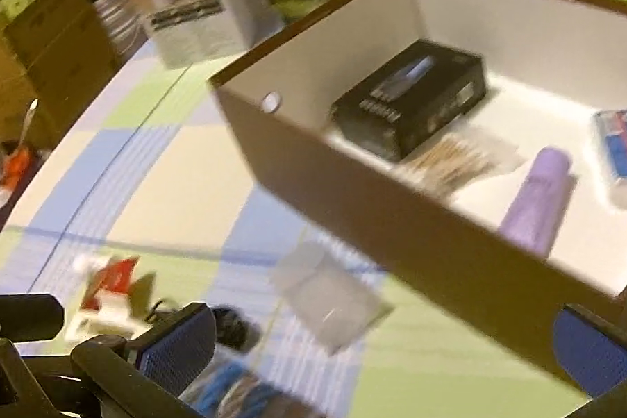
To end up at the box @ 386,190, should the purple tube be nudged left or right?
Left.
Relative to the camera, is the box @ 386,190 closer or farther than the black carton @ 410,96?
Closer.
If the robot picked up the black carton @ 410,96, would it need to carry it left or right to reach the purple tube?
Right.
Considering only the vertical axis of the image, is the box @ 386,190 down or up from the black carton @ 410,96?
Down.
